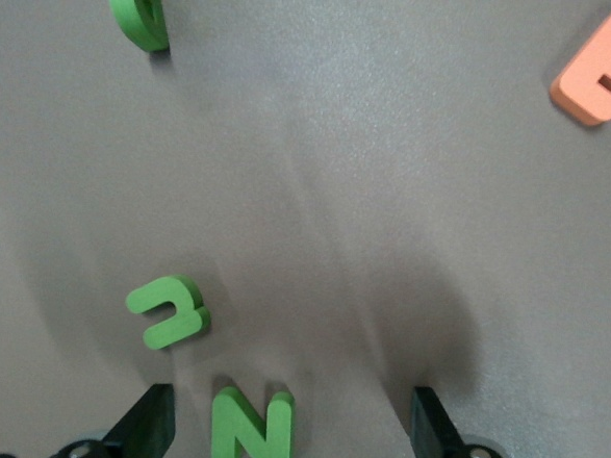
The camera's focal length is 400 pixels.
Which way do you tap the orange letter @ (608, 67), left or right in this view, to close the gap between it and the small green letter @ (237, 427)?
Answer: Left
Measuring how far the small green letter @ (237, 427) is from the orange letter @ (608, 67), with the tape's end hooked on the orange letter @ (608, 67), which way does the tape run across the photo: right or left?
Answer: Left
